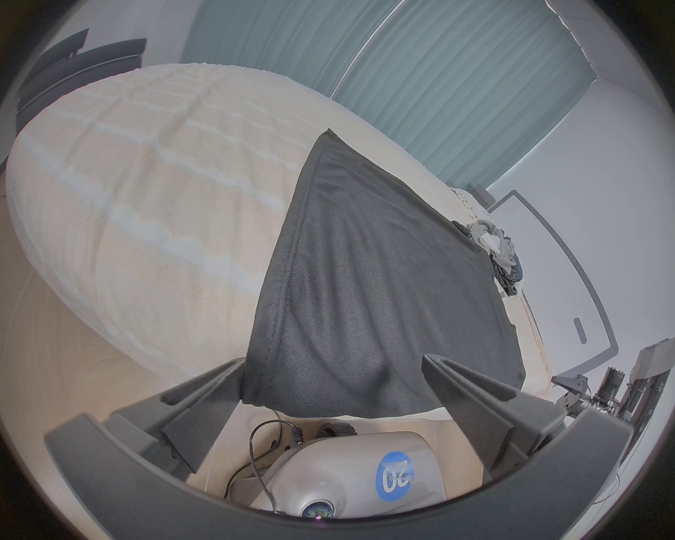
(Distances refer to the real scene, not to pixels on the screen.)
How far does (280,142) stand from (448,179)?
189.5 centimetres

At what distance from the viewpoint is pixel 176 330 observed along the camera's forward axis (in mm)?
71

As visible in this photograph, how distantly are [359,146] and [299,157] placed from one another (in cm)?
24.9

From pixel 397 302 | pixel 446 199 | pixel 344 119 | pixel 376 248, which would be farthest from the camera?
pixel 446 199

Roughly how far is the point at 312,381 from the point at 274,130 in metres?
0.307

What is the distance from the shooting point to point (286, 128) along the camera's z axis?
24.3 cm

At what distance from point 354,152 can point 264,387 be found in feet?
1.227

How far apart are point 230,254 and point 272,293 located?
0.121 feet

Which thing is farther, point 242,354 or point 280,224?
point 280,224

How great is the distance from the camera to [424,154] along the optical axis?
4.455 feet

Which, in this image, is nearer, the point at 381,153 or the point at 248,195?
the point at 248,195

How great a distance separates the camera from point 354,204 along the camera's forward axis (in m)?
0.203

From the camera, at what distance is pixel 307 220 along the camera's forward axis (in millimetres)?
148

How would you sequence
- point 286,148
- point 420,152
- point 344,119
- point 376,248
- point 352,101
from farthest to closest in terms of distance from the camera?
1. point 420,152
2. point 352,101
3. point 344,119
4. point 286,148
5. point 376,248

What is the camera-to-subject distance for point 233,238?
0.358ft

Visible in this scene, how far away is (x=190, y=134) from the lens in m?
0.130

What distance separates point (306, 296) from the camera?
11.3cm

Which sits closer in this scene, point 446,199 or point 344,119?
point 344,119

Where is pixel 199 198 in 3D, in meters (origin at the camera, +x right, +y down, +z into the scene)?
(-0.100, -0.052, 0.108)

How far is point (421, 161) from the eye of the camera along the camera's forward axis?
1.416 m

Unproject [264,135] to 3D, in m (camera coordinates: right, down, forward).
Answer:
(-0.096, -0.178, 0.199)

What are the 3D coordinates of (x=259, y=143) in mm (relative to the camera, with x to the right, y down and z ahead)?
(-93, -152, 183)
